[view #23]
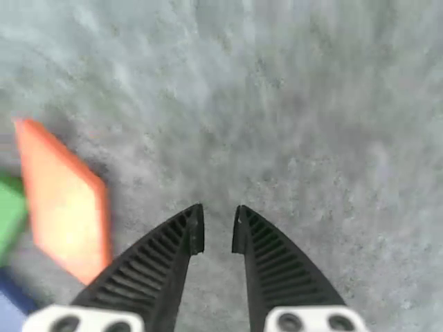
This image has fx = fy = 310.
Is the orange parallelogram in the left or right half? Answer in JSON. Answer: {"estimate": "left"}
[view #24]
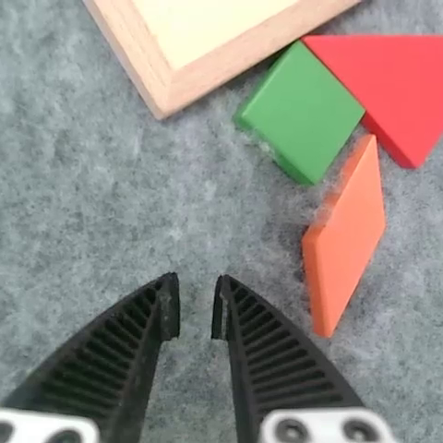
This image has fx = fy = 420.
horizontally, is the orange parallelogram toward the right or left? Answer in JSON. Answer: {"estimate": "right"}
